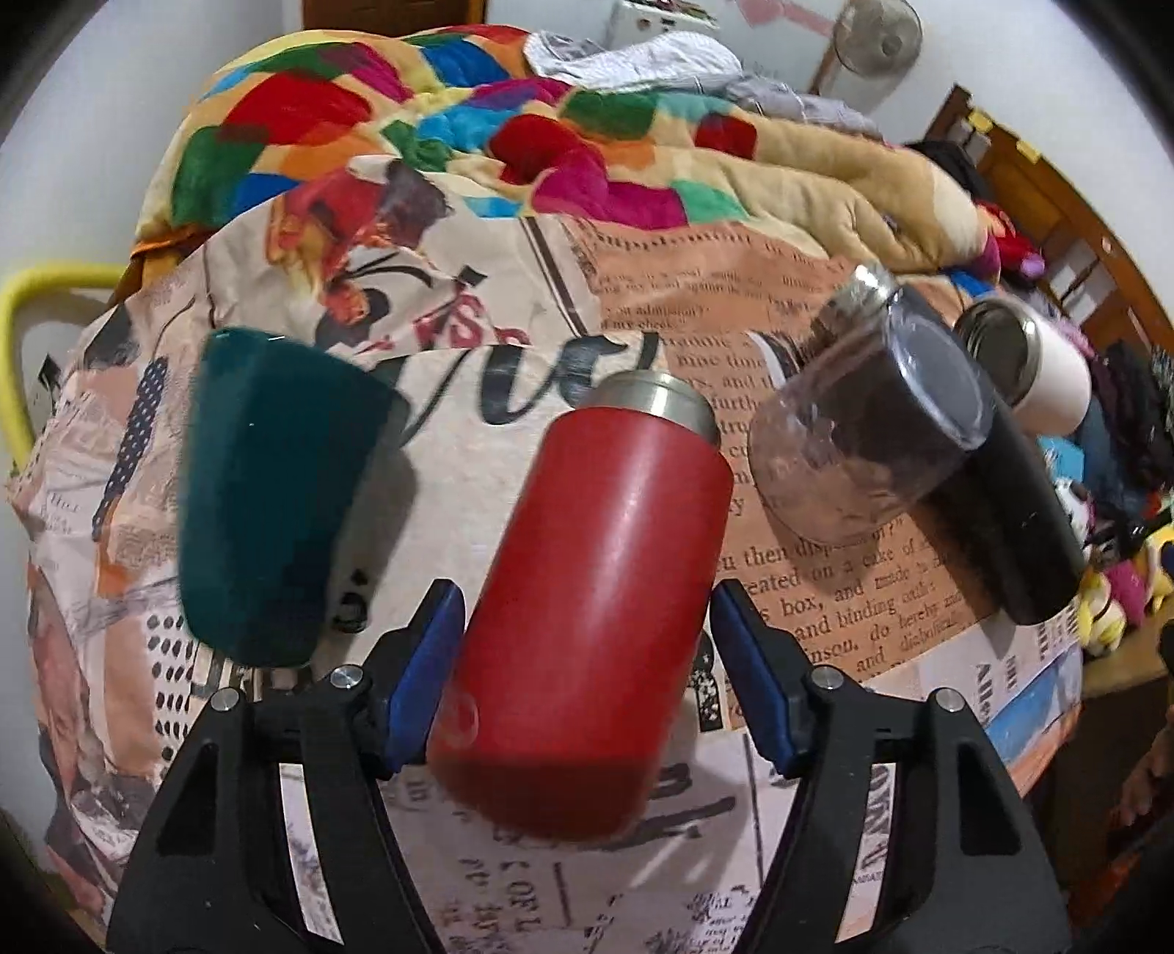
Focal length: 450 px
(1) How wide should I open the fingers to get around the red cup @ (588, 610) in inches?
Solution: 2.2
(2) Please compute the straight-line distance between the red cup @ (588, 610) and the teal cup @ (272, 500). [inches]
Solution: 3.2
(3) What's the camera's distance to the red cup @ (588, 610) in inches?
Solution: 3.8
